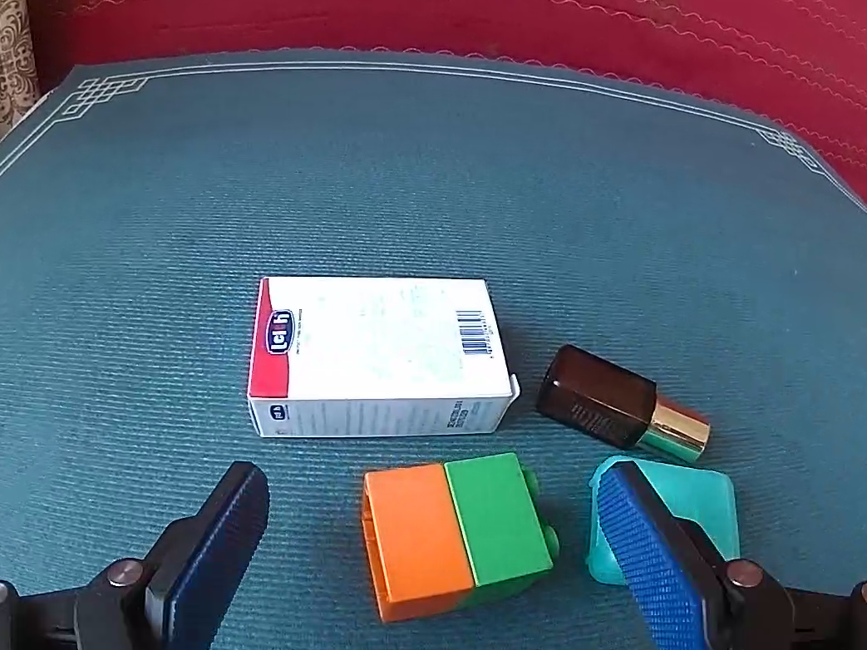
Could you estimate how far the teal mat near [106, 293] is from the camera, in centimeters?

The depth is 17.6 cm.

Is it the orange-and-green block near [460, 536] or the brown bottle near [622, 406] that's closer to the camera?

The orange-and-green block.

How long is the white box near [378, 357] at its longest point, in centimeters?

Roughly 7.3 cm at its longest.

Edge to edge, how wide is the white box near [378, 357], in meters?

About 0.049 m across.

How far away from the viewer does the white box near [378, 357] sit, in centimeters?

Close to 14.2 cm.

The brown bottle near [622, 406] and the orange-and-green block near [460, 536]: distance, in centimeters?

~7.3 cm

